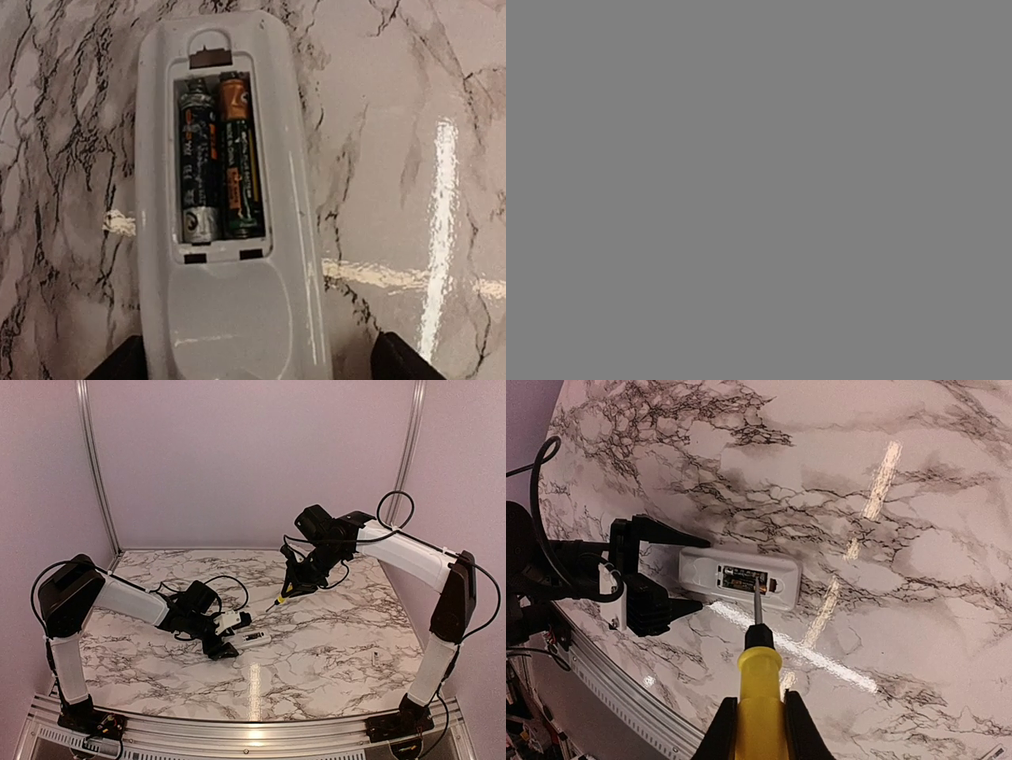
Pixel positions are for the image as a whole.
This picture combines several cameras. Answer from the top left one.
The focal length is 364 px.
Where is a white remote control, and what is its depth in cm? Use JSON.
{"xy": [231, 331], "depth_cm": 7.7}
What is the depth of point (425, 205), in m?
0.108
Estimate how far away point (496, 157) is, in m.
0.113
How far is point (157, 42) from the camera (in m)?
0.105
